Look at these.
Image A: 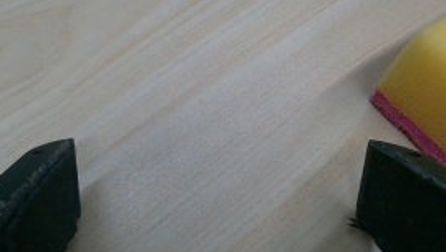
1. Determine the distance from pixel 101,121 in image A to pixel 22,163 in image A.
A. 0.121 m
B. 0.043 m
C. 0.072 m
B.
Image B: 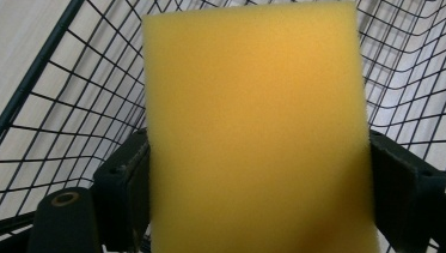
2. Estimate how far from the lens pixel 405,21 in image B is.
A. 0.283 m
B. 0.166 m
B.
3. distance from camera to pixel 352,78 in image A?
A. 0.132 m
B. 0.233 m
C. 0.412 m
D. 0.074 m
A.
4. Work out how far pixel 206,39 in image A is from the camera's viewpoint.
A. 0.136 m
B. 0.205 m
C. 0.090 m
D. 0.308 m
A.
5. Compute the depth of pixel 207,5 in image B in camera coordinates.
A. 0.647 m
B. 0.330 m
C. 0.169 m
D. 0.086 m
C.
